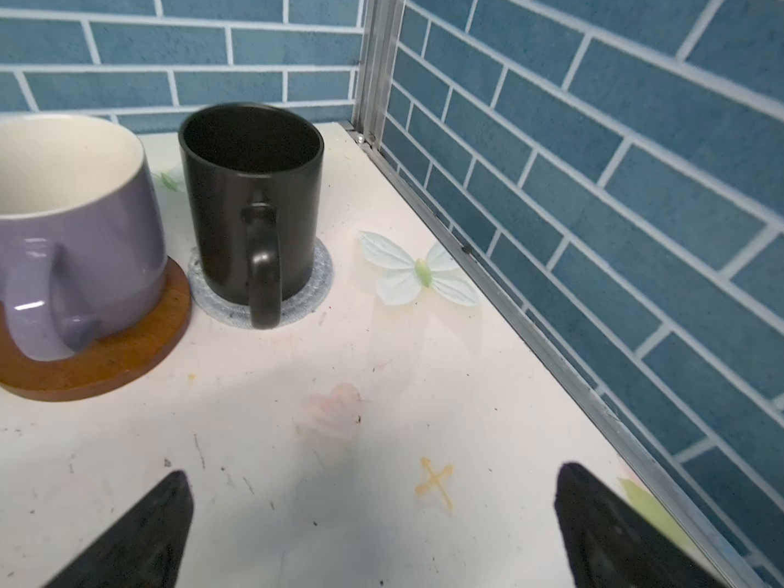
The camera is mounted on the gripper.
A gripper starting at the camera moves straight at a fixed speed. Which of the black cup @ (249, 201) or the pale woven round takes more time to reach? Answer in JSON. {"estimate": "the pale woven round"}
Would a gripper entering from the right border of the photo reach the brown disc sooner than one entering from the left border? Answer in JSON. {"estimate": "no"}
Drawing a vertical line through the pale woven round, how many of the lavender cup @ (61, 224) and the pale woven round lie strictly to its right in the picture: one or none? Answer in JSON. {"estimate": "none"}
If this photo were rotated 90 degrees counterclockwise, would the pale woven round be above or below the brown disc? Answer in JSON. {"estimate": "above"}
Approaching the lavender cup @ (61, 224) to sweep it over to the black cup @ (249, 201): come at it from the left or right, in camera terms? Answer in JSON. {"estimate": "left"}
If you slide a sheet of paper up over the printed photo from its bottom edge, which of the pale woven round or the brown disc gets hidden first? Answer in JSON. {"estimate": "the brown disc"}
